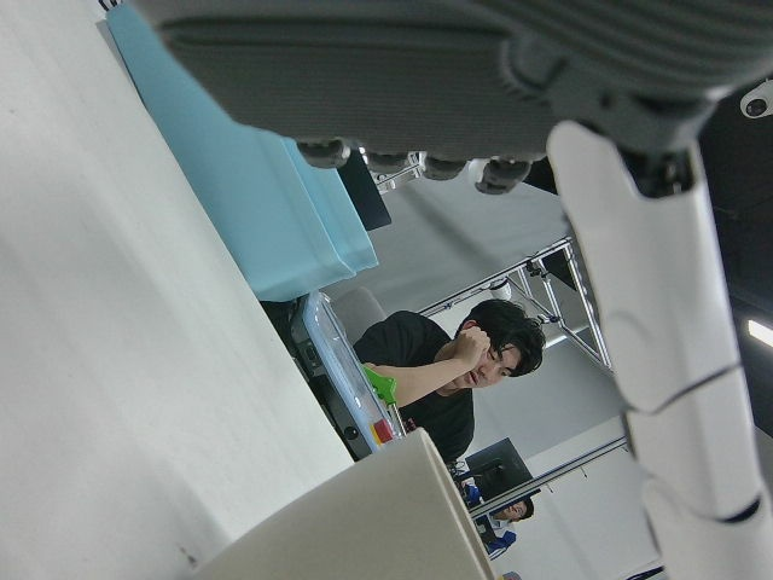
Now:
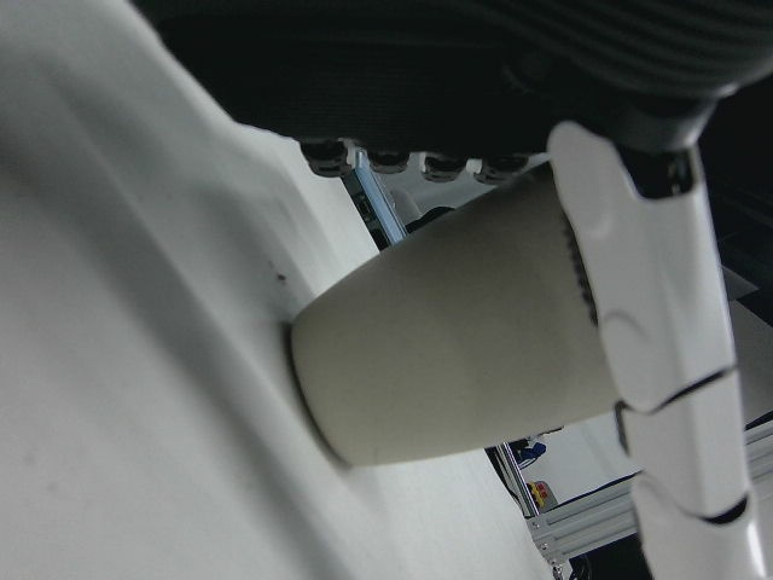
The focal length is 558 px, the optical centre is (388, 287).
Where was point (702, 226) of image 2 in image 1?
on the gripper
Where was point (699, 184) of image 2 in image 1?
on the gripper
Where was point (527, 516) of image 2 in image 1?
out of view
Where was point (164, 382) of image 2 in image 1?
out of view
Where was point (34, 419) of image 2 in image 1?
out of view
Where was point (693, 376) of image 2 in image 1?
moved
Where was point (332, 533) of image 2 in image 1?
out of view
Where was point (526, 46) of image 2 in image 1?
on the gripper
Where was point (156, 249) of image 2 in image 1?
out of view
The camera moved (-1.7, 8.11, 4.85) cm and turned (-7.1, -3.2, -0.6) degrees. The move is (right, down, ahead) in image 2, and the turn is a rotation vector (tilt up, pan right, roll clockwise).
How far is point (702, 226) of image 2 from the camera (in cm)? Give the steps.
In image 1: it moves with the camera, so can't triangulate
Depth ~ 7.7 cm
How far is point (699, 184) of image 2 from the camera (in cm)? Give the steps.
In image 1: it moves with the camera, so can't triangulate
Depth ~ 7.5 cm
